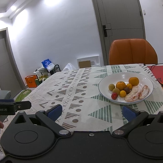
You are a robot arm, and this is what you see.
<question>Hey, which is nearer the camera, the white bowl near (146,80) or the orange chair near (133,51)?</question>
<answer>The white bowl</answer>
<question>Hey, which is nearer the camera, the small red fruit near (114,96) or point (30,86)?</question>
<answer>The small red fruit near (114,96)</answer>
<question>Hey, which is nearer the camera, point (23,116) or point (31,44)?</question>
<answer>Point (23,116)</answer>
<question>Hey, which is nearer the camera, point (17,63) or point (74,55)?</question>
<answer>Point (74,55)</answer>
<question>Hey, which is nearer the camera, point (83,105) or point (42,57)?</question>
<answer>Point (83,105)</answer>
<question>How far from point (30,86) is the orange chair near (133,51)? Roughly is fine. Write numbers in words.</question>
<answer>Two hundred seventy-four centimetres</answer>
